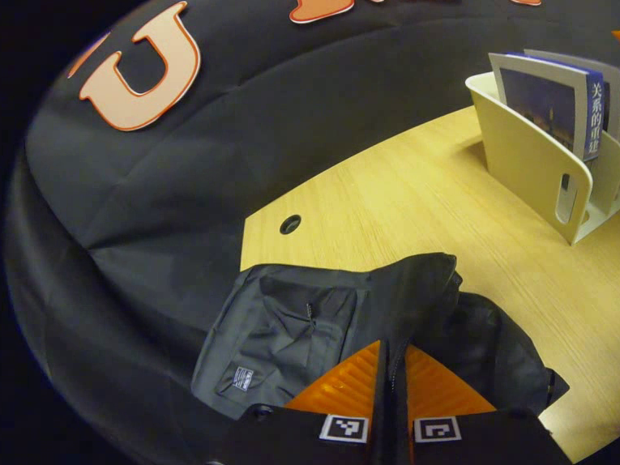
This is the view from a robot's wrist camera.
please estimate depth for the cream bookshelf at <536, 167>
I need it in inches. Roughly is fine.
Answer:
about 9in
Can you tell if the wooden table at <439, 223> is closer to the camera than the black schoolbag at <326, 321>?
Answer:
no
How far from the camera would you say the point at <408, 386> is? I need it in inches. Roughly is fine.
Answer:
about 4in
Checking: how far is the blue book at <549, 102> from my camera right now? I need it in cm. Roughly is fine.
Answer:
about 16cm
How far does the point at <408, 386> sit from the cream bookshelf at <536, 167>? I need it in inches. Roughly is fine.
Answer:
about 13in
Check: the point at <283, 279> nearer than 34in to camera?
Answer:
yes
